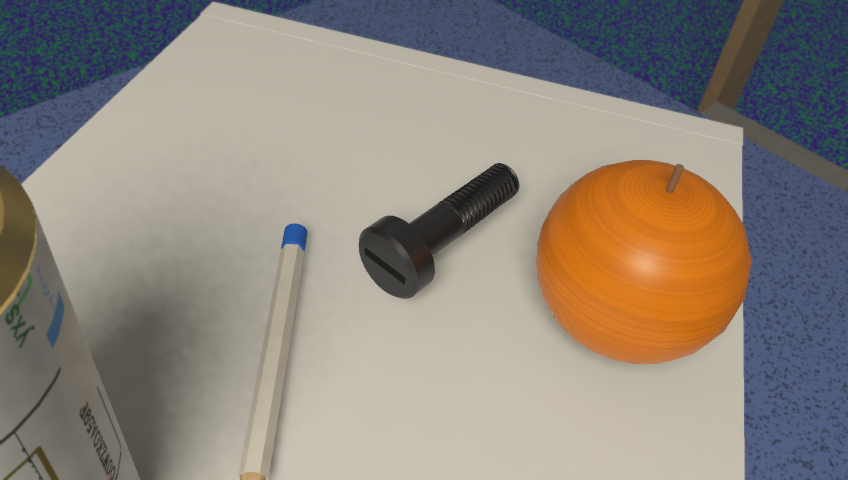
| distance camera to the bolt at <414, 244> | 26.5 cm |
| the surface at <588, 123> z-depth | 37.3 cm |
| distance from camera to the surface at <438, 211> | 28.5 cm |
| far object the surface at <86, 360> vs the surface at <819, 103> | the surface at <819, 103> |
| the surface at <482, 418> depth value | 25.0 cm |
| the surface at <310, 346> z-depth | 26.5 cm |
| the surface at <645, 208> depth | 23.4 cm |
